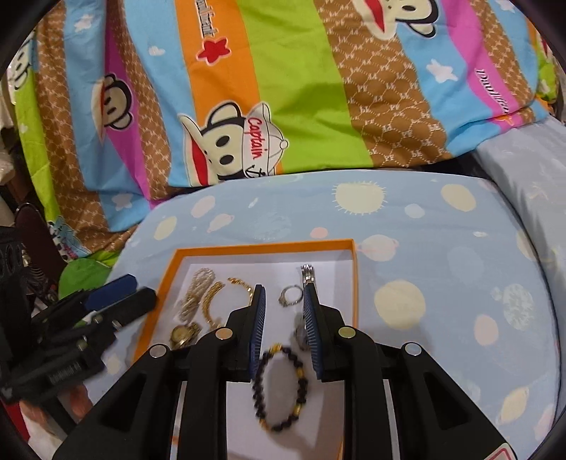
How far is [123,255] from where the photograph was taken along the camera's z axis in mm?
340

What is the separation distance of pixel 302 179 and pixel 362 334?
26.9 centimetres

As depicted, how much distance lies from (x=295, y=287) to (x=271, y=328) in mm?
45

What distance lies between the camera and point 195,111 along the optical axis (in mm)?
343

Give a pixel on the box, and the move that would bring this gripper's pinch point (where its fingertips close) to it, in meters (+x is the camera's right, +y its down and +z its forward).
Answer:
[262,246], offset (-0.023, -0.029, 0.087)

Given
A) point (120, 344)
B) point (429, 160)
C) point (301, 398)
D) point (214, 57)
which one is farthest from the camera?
point (214, 57)

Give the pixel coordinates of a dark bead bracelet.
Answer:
(300, 382)

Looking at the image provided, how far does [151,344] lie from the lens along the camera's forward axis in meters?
0.188

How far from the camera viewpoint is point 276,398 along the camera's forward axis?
0.469 feet

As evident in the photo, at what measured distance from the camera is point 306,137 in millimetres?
356

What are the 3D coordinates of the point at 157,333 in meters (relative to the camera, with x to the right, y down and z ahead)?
(-0.143, 0.107, 0.201)

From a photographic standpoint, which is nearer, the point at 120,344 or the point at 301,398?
the point at 301,398

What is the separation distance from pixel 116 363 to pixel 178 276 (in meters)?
0.166

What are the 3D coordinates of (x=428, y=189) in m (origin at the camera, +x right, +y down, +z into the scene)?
(0.185, -0.062, 0.233)

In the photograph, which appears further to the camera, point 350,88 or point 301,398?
point 350,88

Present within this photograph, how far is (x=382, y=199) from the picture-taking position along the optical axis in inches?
9.67

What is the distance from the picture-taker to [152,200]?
0.502 m

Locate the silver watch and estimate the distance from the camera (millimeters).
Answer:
(309, 274), 203 millimeters

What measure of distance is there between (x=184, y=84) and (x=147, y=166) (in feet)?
0.797

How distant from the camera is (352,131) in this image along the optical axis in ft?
1.068
